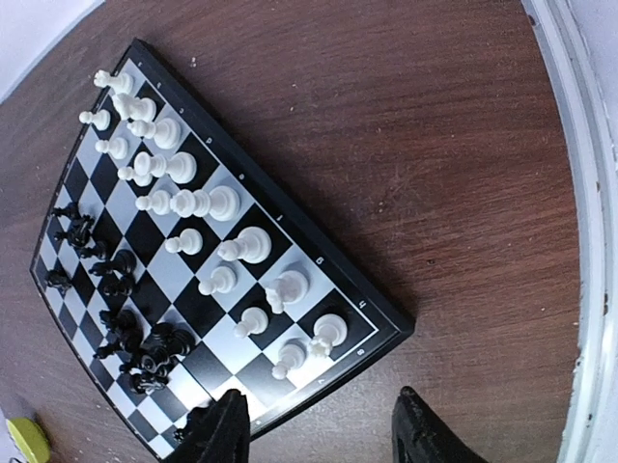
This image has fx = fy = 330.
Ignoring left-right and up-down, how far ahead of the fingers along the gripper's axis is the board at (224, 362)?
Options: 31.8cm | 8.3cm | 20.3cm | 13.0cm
8.3cm
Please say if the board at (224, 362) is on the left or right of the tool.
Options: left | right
left
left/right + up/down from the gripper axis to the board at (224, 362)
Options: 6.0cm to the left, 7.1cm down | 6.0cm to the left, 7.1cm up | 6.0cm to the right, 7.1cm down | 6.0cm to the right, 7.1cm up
6.0cm to the left, 7.1cm down
